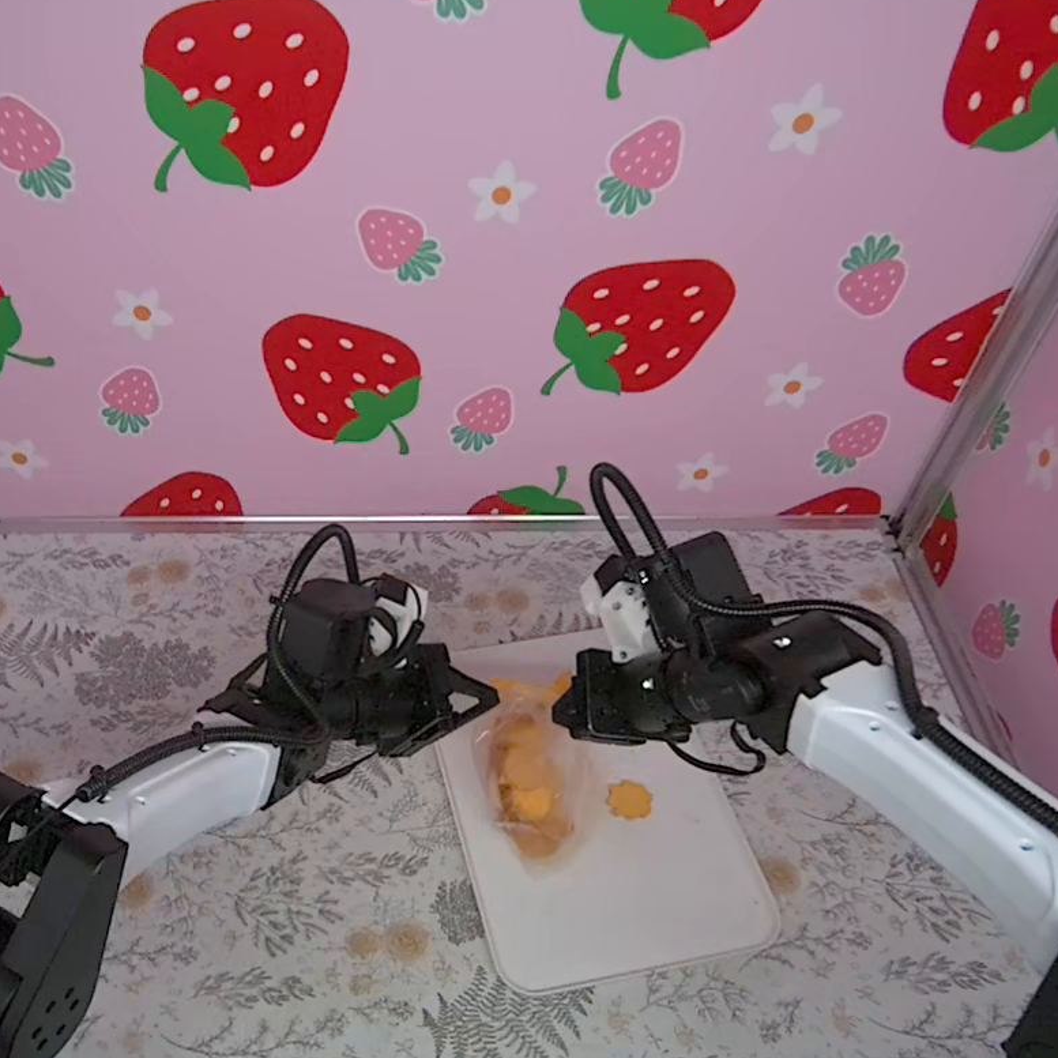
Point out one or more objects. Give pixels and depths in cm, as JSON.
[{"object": "single cookie apart", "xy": [628, 799], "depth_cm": 99.0}]
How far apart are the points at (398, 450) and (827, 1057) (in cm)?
76.7
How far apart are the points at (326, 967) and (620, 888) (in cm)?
28.1
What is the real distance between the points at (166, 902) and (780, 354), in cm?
86.9
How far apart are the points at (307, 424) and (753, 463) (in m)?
0.548
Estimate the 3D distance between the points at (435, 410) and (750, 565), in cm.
42.6
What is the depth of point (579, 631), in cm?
113.7
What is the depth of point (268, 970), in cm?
89.1
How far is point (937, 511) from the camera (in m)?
1.231
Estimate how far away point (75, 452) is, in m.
1.199
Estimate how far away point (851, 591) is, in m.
1.177
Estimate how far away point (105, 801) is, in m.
0.538
